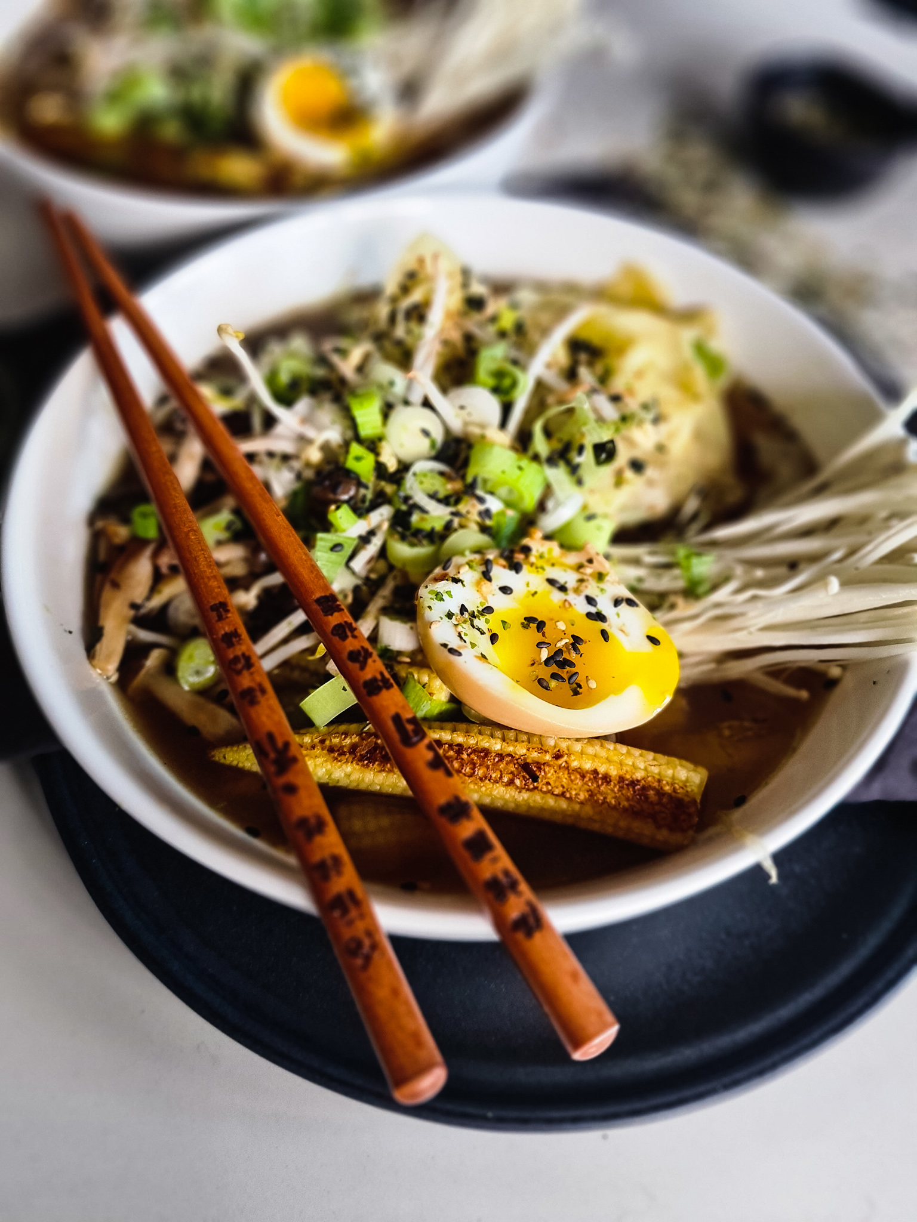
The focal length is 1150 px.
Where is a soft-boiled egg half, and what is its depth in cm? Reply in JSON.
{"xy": [544, 642], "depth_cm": 24.6}
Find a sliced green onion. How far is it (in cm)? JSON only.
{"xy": [506, 475], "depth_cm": 26.5}
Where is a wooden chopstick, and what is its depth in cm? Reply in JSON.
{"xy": [275, 743], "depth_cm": 21.5}
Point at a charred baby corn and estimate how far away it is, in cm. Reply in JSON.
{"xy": [522, 777], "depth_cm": 24.2}
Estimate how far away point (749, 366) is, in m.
0.334
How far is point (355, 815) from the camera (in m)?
0.242
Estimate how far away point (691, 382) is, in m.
0.311
